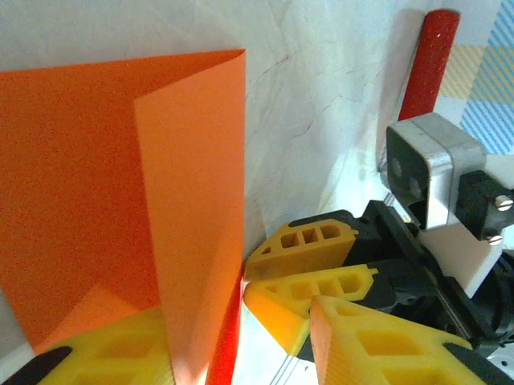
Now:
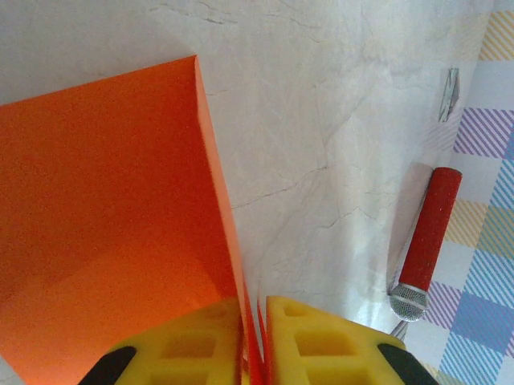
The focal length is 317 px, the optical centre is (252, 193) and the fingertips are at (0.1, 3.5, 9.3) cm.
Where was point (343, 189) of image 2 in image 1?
[316, 79]
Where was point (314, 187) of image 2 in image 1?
[274, 91]
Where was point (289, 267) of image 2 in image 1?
[261, 199]
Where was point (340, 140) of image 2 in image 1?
[302, 9]
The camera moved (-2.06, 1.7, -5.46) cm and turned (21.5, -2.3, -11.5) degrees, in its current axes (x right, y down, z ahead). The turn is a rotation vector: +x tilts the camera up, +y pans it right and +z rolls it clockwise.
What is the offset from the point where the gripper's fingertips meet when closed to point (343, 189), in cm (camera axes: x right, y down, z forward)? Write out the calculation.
In image 1: (316, 79)
Lens distortion: small
Corrected for the turn = (316, 79) rotated by (-21.5, 2.3, 11.5) degrees = (335, 217)
Shift in y = 217 - 189 = 28 px
Pixels from centre = 217 - 193 = 24 px
Depth = (focal length * move down - pixels from centre * move ahead) / shift = (317 * 1.7 - 24 * (-5.46)) / 28 = (538.9 - (-131.04)) / 28 = 669.94 / 28 = 23.9 cm
Right of the camera = (x - centre x) * depth / focal length = (343 - 252) * 23.9 / 317 = 6.9 cm
Down from the camera = (y - centre y) * depth / focal length = (189 - 193) * 23.9 / 317 = -0.3 cm
Offset = (right, down, depth) - fingertips = (6.9, -0.3, 23.9) - (0.1, 3.5, 9.3) = (6.8, -3.8, 14.6) cm
Between the fingers? no
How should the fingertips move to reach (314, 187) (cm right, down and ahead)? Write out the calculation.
In image 1: (274, 91)
Lens distortion: small
Corrected for the turn = (274, 91) rotated by (-21.5, 2.3, 11.5) degrees = (293, 220)
Shift in y = 220 - 187 = 33 px
Pixels from centre = 220 - 193 = 27 px
Depth = (focal length * move down - pixels from centre * move ahead) / shift = (317 * 1.7 - 27 * (-5.46)) / 33 = (538.9 - (-147.42)) / 33 = 686.32 / 33 = 20.8 cm
Right of the camera = (x - centre x) * depth / focal length = (314 - 252) * 20.8 / 317 = 4.1 cm
Down from the camera = (y - centre y) * depth / focal length = (187 - 193) * 20.8 / 317 = -0.4 cm
Offset = (right, down, depth) - fingertips = (4.1, -0.4, 20.8) - (0.1, 3.5, 9.3) = (4.0, -3.9, 11.5) cm
Between the fingers? no
